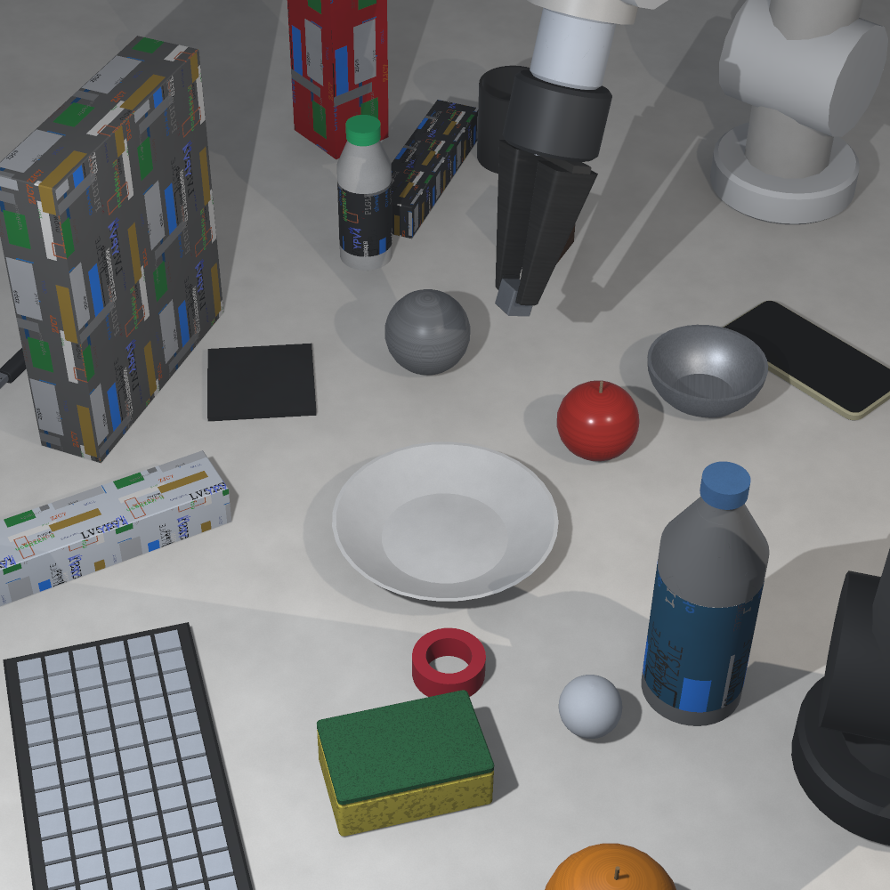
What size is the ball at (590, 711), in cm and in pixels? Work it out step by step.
True size ≈ 4.2 cm
Opposite edges: (590, 675), (590, 738)
Size in pixels = 738 − 675 = 63 px
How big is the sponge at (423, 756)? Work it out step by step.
True size ≈ 10.7 cm
Opposite edges: (324, 779), (486, 743)
Size in pixels = √((486 − 324)² + (779 − 743)²) = 166 px
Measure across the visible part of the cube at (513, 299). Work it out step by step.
True size ≈ 2.7 cm
Opposite edges: (513, 315), (514, 280)
Size in pixels = √((514 − 513)² + (315 − 280)²) = 35 px
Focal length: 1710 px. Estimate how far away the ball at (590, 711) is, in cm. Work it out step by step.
Depth = focal length × true size ÷ size in pixels = 1710 × 4.2 ÷ 63 = 114.0 cm
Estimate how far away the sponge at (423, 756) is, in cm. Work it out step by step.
Depth = focal length × true size ÷ size in pixels = 1710 × 10.7 ÷ 166 = 110.2 cm
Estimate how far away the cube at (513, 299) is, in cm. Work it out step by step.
Depth = focal length × true size ÷ size in pixels = 1710 × 2.7 ÷ 35 = 131.9 cm
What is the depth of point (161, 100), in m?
1.290
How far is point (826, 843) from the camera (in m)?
1.098
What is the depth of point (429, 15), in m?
1.899
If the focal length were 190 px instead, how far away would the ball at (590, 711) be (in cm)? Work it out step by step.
Depth = focal length × true size ÷ size in pixels = 190 × 4.2 ÷ 63 = 12.7 cm
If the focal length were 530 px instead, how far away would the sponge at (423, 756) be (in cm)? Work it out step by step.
Depth = focal length × true size ÷ size in pixels = 530 × 10.7 ÷ 166 = 34.2 cm
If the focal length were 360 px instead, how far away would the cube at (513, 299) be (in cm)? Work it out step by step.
Depth = focal length × true size ÷ size in pixels = 360 × 2.7 ÷ 35 = 27.8 cm
